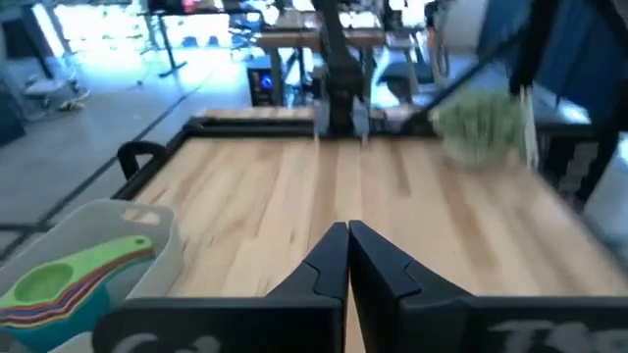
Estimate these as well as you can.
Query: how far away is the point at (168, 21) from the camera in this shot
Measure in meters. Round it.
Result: 4.10 m
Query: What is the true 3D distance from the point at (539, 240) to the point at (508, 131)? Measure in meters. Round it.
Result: 0.18 m
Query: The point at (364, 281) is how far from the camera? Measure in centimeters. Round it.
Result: 8 cm
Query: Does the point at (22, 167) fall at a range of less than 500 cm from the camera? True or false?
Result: true
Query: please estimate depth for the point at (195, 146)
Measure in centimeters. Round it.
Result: 74 cm
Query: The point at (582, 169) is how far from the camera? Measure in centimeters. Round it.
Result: 72 cm
